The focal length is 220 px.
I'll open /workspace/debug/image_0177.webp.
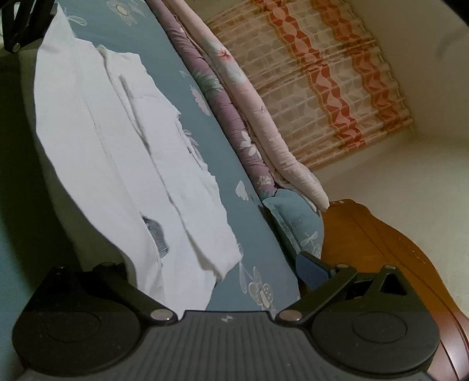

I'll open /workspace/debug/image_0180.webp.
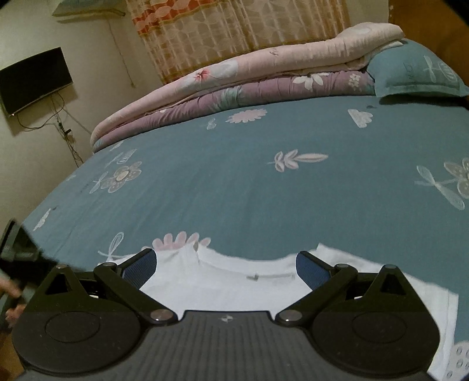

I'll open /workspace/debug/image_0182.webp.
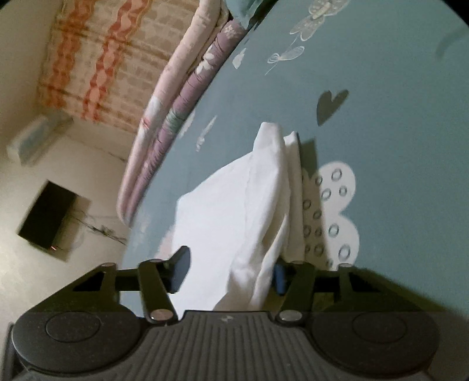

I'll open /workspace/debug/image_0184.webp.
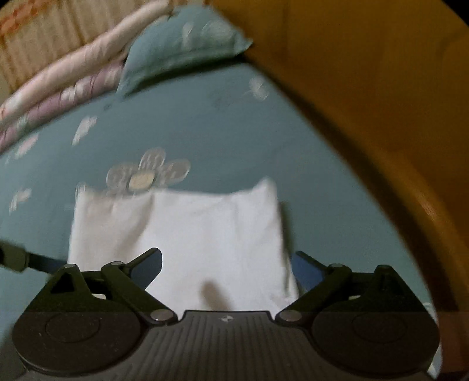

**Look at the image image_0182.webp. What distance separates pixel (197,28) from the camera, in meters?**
Pixel (197,28) sits 0.685 m from the camera.

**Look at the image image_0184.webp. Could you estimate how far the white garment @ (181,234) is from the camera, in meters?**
The distance between the lens and the white garment @ (181,234) is 0.236 m.

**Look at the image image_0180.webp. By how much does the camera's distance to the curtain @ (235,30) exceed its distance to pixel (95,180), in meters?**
The additional distance from the camera to the curtain @ (235,30), beyond pixel (95,180), is 1.019 m.

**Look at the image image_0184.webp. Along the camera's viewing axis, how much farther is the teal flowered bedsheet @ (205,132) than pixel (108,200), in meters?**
Subtracting the depth of pixel (108,200) from that of the teal flowered bedsheet @ (205,132) gives 0.100 m.

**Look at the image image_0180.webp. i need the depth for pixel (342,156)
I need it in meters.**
Seen from the camera, pixel (342,156) lies at a depth of 0.385 m.

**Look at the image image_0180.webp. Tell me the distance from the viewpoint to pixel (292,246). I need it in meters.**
Relative to the camera, pixel (292,246) sits at a depth of 0.272 m.

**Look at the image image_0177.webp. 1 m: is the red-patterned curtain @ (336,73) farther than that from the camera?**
Yes.

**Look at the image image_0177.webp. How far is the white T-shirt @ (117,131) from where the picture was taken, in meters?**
From the lens, the white T-shirt @ (117,131) is about 0.255 m away.

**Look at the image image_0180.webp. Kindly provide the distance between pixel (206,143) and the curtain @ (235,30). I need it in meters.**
Pixel (206,143) and the curtain @ (235,30) are 2.005 m apart.

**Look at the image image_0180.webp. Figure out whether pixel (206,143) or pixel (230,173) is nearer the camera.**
Measured from the camera, the closer of pixel (230,173) and pixel (206,143) is pixel (230,173).

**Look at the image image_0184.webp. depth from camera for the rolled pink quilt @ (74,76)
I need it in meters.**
The z-distance from the camera to the rolled pink quilt @ (74,76) is 0.597 m.

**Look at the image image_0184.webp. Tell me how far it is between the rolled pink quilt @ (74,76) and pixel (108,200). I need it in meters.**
Taking depth into account, the rolled pink quilt @ (74,76) and pixel (108,200) are 0.720 m apart.

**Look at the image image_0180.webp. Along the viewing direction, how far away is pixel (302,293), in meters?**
Pixel (302,293) sits 0.215 m from the camera.

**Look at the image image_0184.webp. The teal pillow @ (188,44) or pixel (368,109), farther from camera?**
Between pixel (368,109) and the teal pillow @ (188,44), the one that lies farther from the camera is the teal pillow @ (188,44).

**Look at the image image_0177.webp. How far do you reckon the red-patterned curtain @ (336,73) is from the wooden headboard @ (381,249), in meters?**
The vector from the red-patterned curtain @ (336,73) to the wooden headboard @ (381,249) has a length of 2.143 m.

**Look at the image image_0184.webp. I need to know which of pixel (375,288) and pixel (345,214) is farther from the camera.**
Of the pair pixel (375,288) and pixel (345,214), the one farther out is pixel (345,214).

